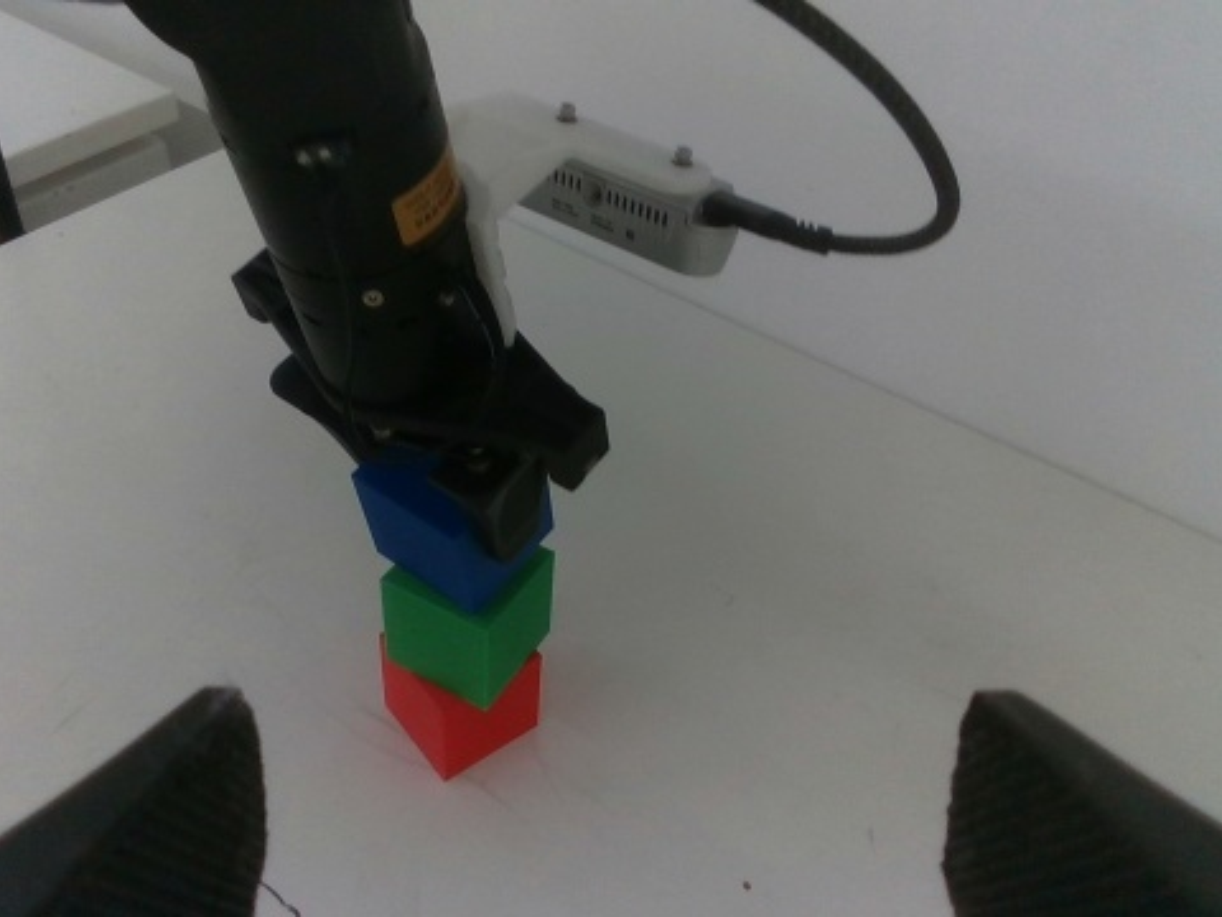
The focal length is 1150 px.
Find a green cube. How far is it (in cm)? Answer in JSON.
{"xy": [462, 648], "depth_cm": 44.3}
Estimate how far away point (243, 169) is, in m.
0.273
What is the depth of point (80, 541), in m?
0.585
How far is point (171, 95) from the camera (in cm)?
96.0
